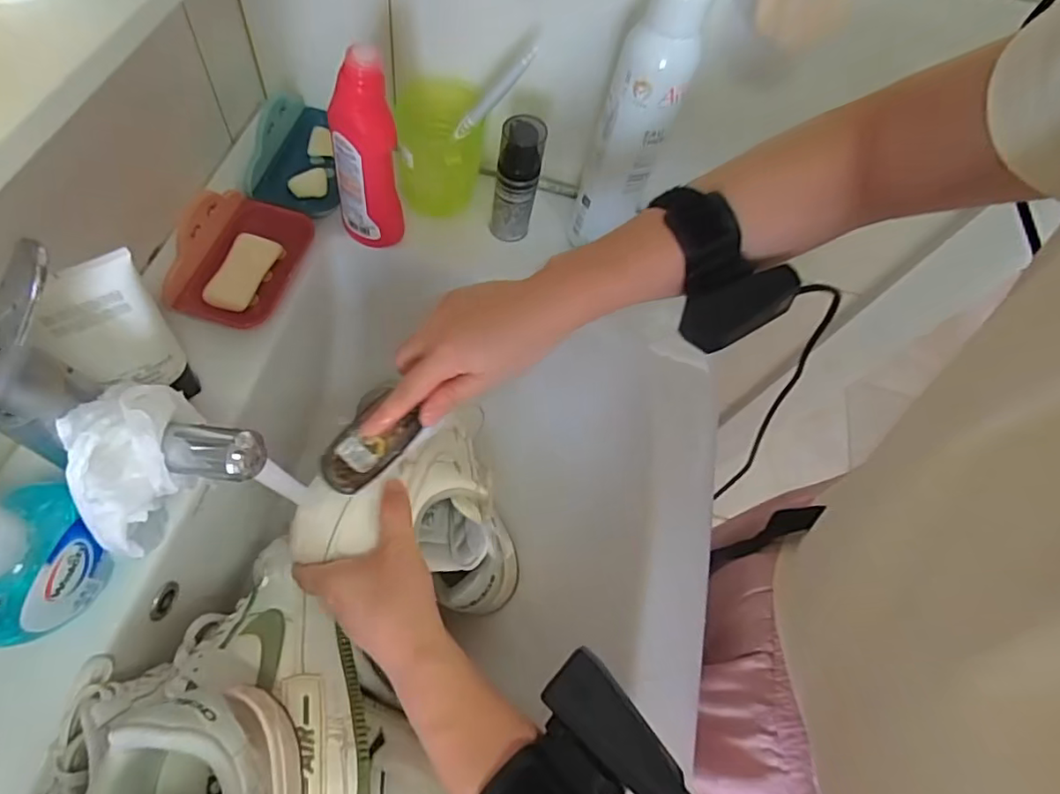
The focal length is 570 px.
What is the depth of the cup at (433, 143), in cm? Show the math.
Edge pixels: (436, 76), (445, 218)
True span ≈ 13.4 cm
Apparent span = sqrt((445 - 436)^2 + (218 - 76)^2) = 142 px
Depth = focal length * true span / apparent span = 570 * 13.4 / 142 = 53.8 cm
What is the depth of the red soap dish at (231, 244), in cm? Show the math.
Edge pixels: (257, 201), (215, 323)
True span ≈ 11.4 cm
Apparent span = sqrt((257 - 215)^2 + (323 - 201)^2) = 129 px
Depth = focal length * true span / apparent span = 570 * 11.4 / 129 = 50.4 cm
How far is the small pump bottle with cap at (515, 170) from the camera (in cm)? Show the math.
Edge pixels: (527, 114), (509, 242)
True span ≈ 12.0 cm
Apparent span = sqrt((527 - 509)^2 + (242 - 114)^2) = 129 px
Depth = focal length * true span / apparent span = 570 * 12.0 / 129 = 53.0 cm
